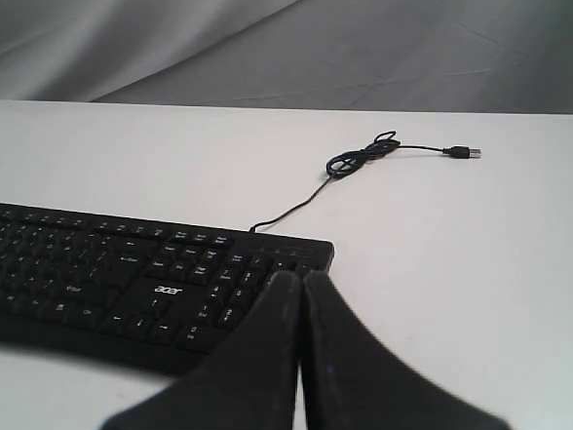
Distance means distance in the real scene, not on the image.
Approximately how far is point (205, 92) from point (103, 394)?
98.3 centimetres

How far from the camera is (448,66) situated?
41.80 inches

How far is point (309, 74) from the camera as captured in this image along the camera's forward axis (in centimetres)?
113.3

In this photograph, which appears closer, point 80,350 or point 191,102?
point 80,350

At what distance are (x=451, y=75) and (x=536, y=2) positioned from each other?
0.210 meters

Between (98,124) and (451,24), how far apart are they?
0.751 metres

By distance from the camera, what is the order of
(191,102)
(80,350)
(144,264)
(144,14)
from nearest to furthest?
(80,350) < (144,264) < (144,14) < (191,102)

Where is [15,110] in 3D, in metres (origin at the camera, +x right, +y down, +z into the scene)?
(-0.438, -0.169, 0.784)

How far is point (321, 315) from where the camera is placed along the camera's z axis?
0.303 ft

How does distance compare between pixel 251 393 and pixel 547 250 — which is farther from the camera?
pixel 547 250

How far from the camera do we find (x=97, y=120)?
72.1 centimetres

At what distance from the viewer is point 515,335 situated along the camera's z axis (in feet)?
1.108

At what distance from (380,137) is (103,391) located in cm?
42.4

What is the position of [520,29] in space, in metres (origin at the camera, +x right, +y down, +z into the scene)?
(0.489, -0.387, 0.992)

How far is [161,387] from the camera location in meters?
0.320

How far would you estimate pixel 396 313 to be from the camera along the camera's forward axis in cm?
36.2

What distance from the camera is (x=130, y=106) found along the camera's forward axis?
76.2 cm

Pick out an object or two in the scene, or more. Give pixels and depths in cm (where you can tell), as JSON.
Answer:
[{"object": "cable", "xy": [359, 159]}, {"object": "keyboard", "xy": [131, 280], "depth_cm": 38.4}]
